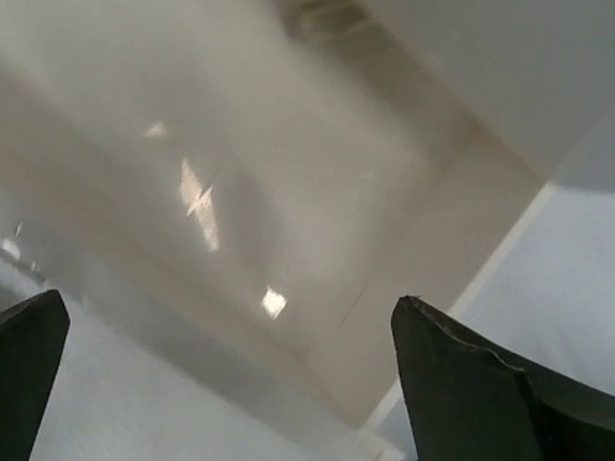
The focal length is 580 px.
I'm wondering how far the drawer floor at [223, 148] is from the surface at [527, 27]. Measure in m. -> Approx. 0.131 m
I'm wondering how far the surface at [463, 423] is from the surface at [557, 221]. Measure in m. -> Approx. 0.206 m
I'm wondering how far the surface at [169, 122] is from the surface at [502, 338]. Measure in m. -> Approx. 0.185 m
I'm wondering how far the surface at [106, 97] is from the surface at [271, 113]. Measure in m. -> Approx. 0.067 m
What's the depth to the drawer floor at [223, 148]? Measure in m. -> Approx. 0.236 m
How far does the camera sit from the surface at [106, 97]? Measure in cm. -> Approx. 22.1 cm
